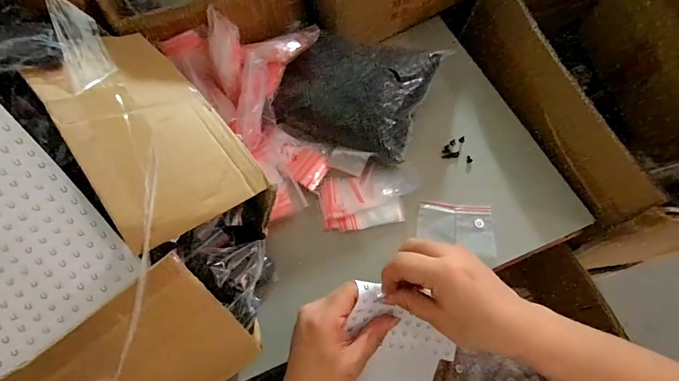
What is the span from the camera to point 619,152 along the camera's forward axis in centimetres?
37.3

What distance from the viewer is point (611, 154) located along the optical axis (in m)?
0.383

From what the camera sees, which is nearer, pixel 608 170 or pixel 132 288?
pixel 132 288

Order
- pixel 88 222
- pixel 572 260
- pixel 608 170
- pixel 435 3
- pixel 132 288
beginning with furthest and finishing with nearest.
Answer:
pixel 435 3
pixel 572 260
pixel 608 170
pixel 88 222
pixel 132 288

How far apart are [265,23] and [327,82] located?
119mm

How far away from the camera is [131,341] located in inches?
10.85

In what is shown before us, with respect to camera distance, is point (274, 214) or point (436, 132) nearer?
point (274, 214)

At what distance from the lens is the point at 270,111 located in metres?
0.435

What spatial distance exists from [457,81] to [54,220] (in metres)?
0.460

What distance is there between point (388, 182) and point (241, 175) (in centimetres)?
17.8

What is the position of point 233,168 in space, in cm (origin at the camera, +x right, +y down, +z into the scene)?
(-9.4, -2.0, 32.2)

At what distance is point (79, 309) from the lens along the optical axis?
288 mm

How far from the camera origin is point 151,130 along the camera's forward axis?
0.310 meters

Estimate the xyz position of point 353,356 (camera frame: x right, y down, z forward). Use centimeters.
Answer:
(1.2, 14.4, 31.4)

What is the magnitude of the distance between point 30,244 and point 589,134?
21.27 inches

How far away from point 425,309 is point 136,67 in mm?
343

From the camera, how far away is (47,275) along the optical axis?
0.286m

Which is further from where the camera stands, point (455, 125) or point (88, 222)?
point (455, 125)

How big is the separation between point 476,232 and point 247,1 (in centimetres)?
37.5

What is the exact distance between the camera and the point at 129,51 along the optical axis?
14.19 inches

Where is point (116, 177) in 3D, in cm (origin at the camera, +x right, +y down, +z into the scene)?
(-17.2, -1.0, 28.1)

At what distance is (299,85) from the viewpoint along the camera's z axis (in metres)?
0.433

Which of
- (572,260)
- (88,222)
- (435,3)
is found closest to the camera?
(88,222)
